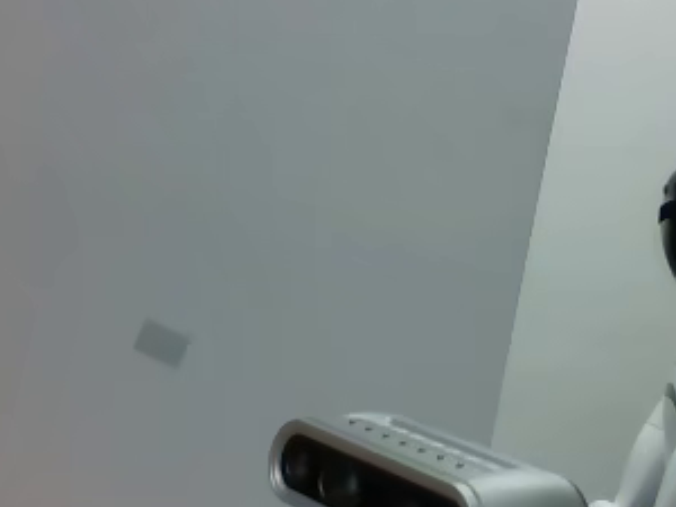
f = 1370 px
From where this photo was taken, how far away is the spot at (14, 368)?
820 mm or so.
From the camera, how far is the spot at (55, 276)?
The spot at (55, 276) sits about 822 mm away.
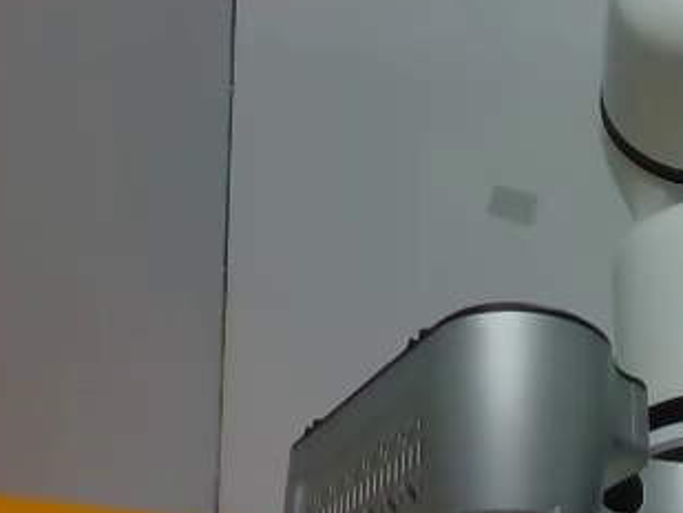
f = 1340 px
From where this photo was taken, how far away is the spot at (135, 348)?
828 mm or so.
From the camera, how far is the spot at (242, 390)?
The spot at (242, 390) sits about 927 mm away.
